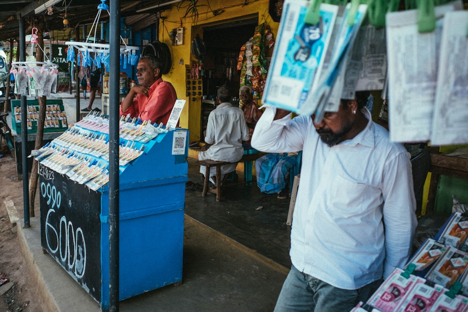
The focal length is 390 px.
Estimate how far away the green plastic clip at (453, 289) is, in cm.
142.4
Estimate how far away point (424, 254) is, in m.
1.694
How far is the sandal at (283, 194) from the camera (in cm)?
566.0
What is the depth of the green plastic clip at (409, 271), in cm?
155.8
